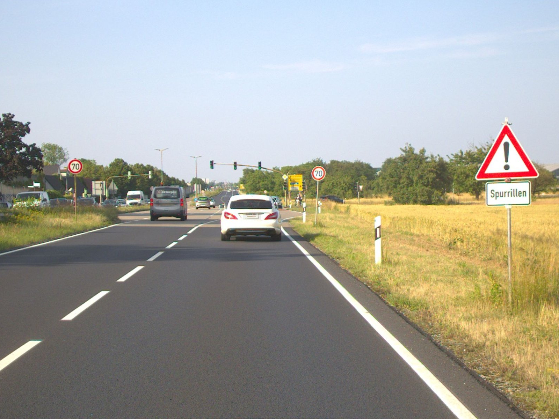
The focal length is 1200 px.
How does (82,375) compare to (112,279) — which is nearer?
(82,375)

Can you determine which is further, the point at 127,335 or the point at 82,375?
the point at 127,335

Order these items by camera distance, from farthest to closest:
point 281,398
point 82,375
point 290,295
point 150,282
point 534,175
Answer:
point 150,282, point 290,295, point 534,175, point 82,375, point 281,398

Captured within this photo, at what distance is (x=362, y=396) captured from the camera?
29.6 ft

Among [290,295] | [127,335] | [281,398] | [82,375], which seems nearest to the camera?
[281,398]

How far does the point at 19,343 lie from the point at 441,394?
15.4 ft

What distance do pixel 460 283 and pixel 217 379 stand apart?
35.2 ft

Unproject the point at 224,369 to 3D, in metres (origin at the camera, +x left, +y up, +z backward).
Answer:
(0.47, -1.38, -10.35)

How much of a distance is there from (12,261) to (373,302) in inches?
442

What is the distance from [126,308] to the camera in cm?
1545

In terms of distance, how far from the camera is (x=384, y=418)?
815 cm

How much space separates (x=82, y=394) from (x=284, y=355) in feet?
8.86

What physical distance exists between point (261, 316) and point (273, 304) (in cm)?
134

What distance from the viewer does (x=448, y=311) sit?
15666 millimetres

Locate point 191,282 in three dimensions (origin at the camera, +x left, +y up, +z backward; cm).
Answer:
(145, -120, -1968)

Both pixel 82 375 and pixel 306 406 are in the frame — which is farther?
pixel 82 375

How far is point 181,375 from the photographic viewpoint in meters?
10.0

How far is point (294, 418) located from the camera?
808cm

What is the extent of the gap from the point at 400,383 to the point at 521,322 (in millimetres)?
5259

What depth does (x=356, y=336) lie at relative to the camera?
12577mm

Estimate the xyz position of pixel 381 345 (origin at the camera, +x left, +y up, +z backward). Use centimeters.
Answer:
(-100, -133, -1179)

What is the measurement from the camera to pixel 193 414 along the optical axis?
8.19 metres

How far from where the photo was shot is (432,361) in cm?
1092
